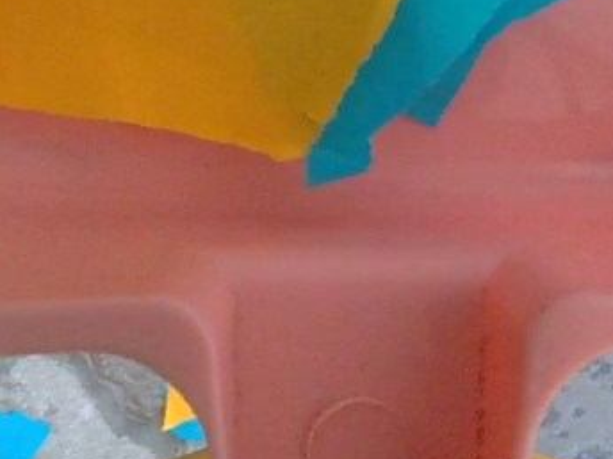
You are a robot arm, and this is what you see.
**What's the range from the camera to the spot at (230, 239)? Answer in centimeters.**
6.4 cm

**Depth estimate for the spot at (483, 116), please. Answer in centimeters.**
8.2 cm

**Checking: how far is the dustpan seen at (359, 374) from my camera right now? Answer in centimeters.**
5.9 cm

**Need depth of the spot at (75, 214) from the camera. Answer in centimeters.**
7.1 cm

**Check which of the spot at (170, 438) and the spot at (56, 175) is farther from the camera.**
the spot at (170, 438)

**For this image, determine the depth of the spot at (437, 123). Answer in centimeters.**
8.2 cm

